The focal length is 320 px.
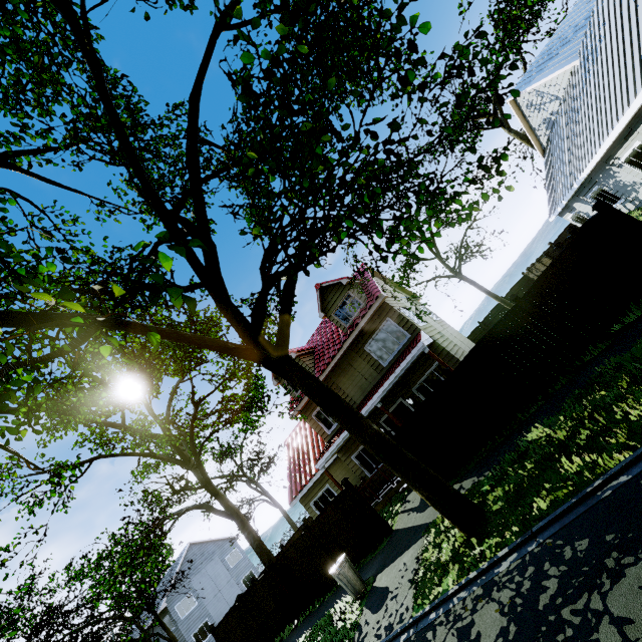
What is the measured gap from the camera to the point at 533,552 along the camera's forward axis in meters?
4.65

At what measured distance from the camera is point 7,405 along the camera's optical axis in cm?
395

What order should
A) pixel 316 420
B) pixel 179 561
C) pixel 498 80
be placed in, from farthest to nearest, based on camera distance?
pixel 179 561, pixel 316 420, pixel 498 80

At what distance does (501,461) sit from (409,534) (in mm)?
3873

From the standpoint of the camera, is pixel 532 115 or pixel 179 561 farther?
pixel 179 561

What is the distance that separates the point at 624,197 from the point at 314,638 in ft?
71.2

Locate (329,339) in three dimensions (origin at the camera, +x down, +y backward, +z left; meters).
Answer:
(1.04, -17.94, -0.48)

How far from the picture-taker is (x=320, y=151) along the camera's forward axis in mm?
4078

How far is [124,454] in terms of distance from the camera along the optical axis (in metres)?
19.0

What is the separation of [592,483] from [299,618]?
13.0 m

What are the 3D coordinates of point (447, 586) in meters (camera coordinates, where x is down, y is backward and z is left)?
(4.81, -5.82, -2.30)

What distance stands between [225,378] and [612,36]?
762 inches

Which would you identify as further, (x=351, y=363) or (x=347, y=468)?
(x=347, y=468)

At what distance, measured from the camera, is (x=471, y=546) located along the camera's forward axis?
19.7ft

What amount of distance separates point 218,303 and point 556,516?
7988 millimetres

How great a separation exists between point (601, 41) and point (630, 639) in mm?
16743

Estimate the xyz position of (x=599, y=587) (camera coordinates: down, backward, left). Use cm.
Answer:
(280, -337, -292)

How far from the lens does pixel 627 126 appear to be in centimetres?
1111

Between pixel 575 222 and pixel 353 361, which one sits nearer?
pixel 353 361

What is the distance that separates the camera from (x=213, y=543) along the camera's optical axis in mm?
39281

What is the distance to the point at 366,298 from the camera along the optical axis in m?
16.0

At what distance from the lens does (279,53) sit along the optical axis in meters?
3.33

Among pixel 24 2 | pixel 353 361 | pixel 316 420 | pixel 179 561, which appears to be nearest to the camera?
pixel 24 2
